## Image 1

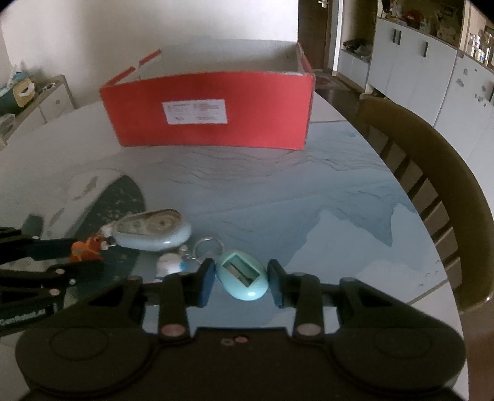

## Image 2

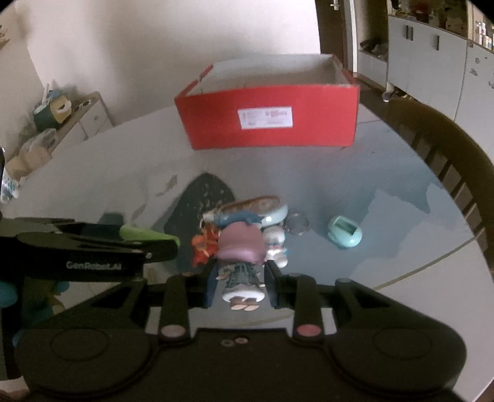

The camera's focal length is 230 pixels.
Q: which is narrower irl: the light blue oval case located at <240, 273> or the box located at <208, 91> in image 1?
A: the light blue oval case
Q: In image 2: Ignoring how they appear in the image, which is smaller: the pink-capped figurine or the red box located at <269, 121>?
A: the pink-capped figurine
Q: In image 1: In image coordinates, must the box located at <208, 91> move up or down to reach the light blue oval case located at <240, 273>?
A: down
